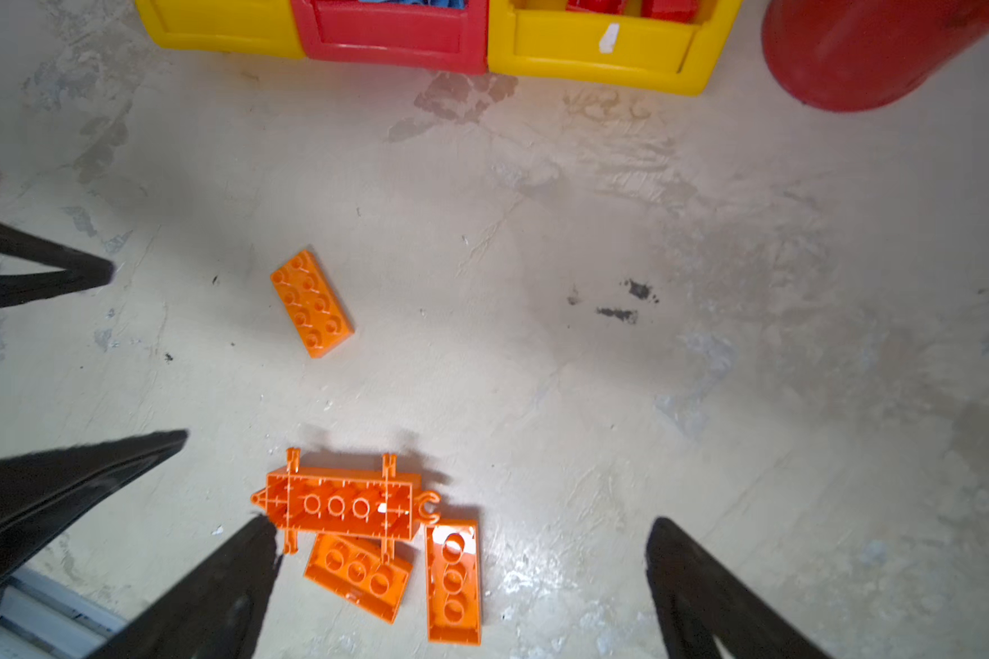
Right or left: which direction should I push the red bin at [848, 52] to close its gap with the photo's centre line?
left
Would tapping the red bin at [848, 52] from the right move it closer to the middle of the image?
yes
